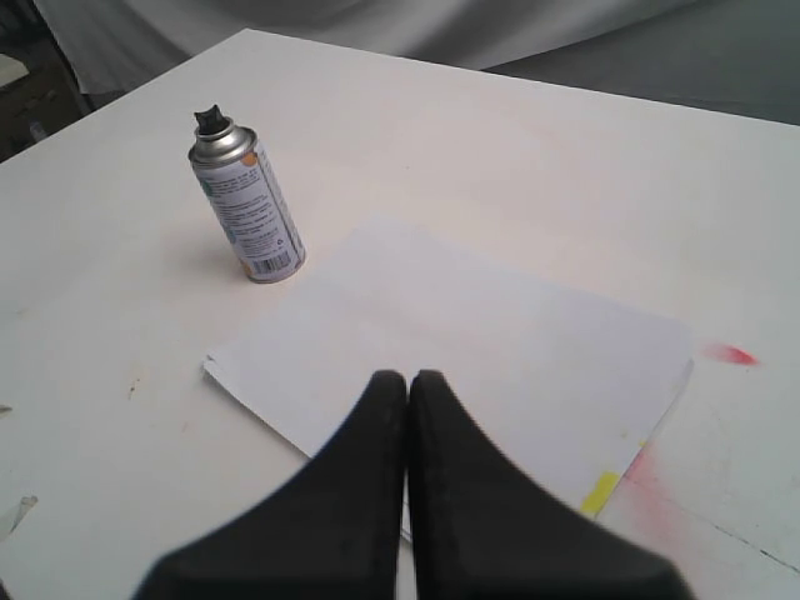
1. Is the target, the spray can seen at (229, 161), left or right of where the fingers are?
left
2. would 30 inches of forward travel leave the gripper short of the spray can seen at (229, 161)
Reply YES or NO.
NO
